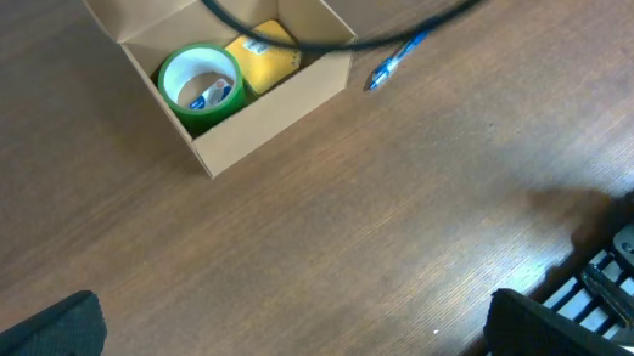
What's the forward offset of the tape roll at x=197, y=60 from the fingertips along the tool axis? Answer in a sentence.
The gripper's remaining advance to be level with the tape roll at x=197, y=60 is 39.2 cm.
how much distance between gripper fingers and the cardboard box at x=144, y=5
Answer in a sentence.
The cardboard box at x=144, y=5 is located 38.4 cm from the end effector's fingertips.
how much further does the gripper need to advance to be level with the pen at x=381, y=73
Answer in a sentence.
Ignoring sideways offset, the pen at x=381, y=73 is ahead of the fingertips along the gripper's pointing direction by 40.9 cm.
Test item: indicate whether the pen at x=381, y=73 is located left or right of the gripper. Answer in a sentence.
For alignment with the pen at x=381, y=73, the direction of travel is right.
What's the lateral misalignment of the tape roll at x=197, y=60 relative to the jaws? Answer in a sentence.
Relative to the jaws, the side-to-side position of the tape roll at x=197, y=60 is 11.7 cm to the left.
